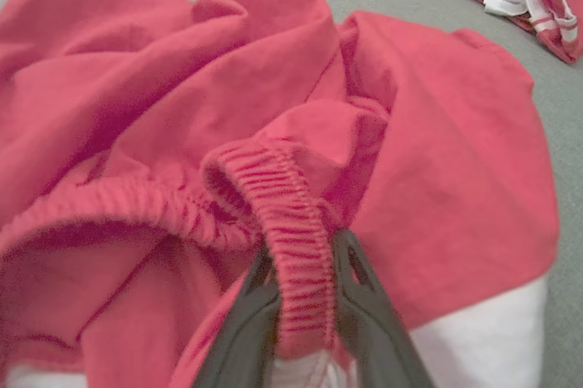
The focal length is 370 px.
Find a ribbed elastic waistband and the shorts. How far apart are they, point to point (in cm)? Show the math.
Ribbed elastic waistband: pixel (294, 255), depth: about 8.6 cm
Shorts: pixel (129, 90), depth: about 11.4 cm
Gap in the image plane: about 7.2 cm
Depth gap = 11.4 - 8.6 = 2.8 cm
Straight-line distance = sqrt(gap in the image plane^2 + depth gap^2) = sqrt(7.2^2 + 2.8^2) = 7.7 cm
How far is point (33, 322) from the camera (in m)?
0.092
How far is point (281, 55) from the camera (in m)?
0.123
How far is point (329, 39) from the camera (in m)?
0.130
